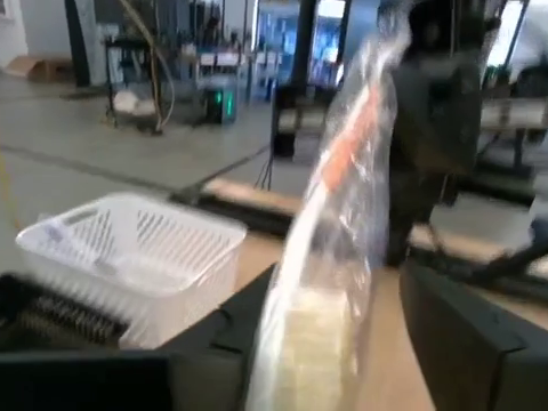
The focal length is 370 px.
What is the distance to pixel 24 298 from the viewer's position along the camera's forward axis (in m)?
0.379

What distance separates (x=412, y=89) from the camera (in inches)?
6.64

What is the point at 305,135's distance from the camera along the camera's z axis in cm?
25.0

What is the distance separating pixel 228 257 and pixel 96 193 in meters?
2.614

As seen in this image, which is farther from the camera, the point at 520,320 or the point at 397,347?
the point at 397,347

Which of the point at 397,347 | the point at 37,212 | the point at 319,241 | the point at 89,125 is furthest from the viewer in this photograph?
the point at 89,125

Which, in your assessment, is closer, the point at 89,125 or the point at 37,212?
the point at 37,212

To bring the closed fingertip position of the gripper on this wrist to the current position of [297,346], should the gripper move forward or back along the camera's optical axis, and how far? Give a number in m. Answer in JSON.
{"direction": "back", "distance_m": 0.029}

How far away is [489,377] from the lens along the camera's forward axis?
59 mm

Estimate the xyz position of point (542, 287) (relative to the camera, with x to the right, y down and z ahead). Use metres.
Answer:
(0.388, 0.118, 0.494)

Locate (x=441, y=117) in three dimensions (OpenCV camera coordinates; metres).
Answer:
(0.085, -0.045, 0.180)

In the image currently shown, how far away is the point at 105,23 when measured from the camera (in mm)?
4236

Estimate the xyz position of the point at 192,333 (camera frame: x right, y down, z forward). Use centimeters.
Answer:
(-1.4, 2.2, 6.6)

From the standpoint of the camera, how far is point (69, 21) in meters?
5.206

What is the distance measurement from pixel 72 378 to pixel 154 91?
4.831 metres

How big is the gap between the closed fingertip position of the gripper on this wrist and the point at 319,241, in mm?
20

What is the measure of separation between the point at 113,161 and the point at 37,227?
3.216 m

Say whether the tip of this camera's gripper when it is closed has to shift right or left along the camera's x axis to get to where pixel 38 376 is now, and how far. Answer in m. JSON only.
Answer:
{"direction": "left", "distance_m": 0.044}

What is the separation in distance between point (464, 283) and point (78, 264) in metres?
0.484

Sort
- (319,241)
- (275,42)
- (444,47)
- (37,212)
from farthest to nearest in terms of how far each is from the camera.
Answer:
(275,42) → (37,212) → (444,47) → (319,241)

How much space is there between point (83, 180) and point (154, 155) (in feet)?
2.657

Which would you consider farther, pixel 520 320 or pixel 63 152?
pixel 63 152

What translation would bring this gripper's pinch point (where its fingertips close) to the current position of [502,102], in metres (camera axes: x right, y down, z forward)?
(0.105, -0.077, 0.083)

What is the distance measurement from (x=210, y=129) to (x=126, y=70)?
1152 mm

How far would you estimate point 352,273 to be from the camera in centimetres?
9.2

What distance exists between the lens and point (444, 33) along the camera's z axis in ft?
0.704

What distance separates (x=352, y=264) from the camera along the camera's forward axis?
0.305 ft
